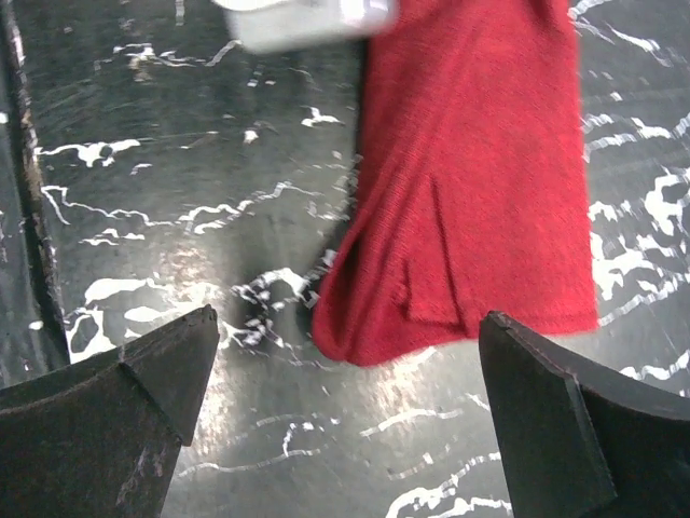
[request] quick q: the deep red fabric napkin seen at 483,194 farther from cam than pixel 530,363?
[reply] Yes.
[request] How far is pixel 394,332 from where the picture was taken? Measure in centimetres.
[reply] About 21.4 cm.
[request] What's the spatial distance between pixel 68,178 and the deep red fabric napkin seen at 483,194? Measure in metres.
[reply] About 0.198 m.
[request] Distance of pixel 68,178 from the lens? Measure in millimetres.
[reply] About 222 mm.
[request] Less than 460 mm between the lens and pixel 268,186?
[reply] Yes.
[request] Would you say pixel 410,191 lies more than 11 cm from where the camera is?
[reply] Yes.
